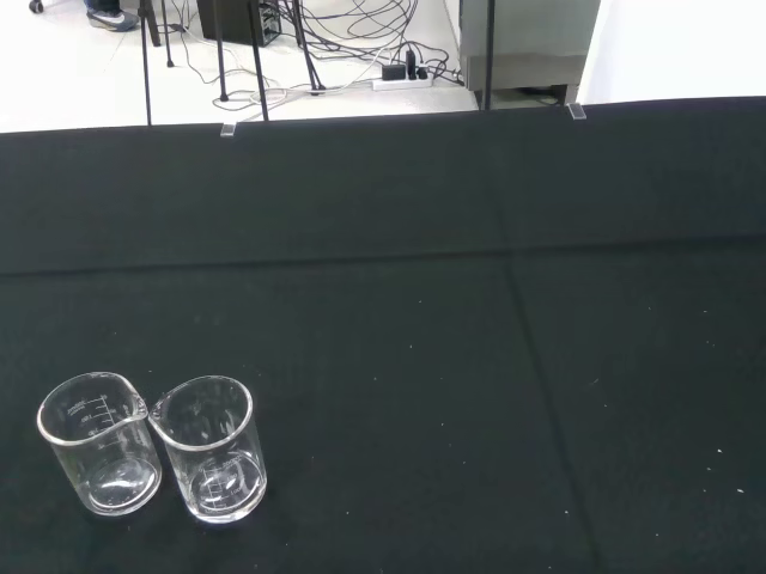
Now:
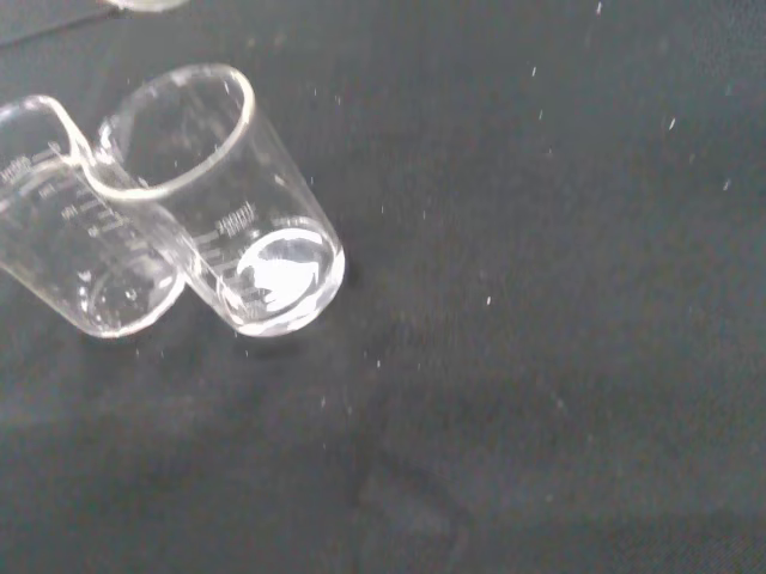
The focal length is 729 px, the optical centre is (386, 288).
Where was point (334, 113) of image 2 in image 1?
[257, 382]
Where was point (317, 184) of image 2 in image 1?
hidden
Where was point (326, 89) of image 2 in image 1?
[251, 364]
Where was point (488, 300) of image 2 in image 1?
[348, 513]
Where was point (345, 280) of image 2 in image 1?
[266, 492]
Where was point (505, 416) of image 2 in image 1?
out of view
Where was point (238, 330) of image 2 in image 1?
[199, 518]
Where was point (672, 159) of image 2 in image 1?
[442, 445]
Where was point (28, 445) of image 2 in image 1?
out of view
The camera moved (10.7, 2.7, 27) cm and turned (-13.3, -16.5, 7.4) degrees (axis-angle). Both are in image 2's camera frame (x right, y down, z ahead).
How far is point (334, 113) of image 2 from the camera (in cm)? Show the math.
Match in image 1: (257, 382)
Lens distortion: small
With the camera's turn undone = (257, 382) rotated by (13.3, 16.5, -7.4) degrees = (471, 213)
Shift in x = 471 - 334 = 137 px
Pixels from centre = 471 - 386 = 85 px
Depth = (focal length * move right - pixels from centre * move ahead) / shift = (729 * 10.7 - 85 * 27) / 137 = (7800.3 - 2295) / 137 = 5505.3 / 137 = 40.2 cm
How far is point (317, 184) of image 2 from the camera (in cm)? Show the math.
Match in image 1: hidden, so can't triangulate
Depth by eye ~ 36.6 cm
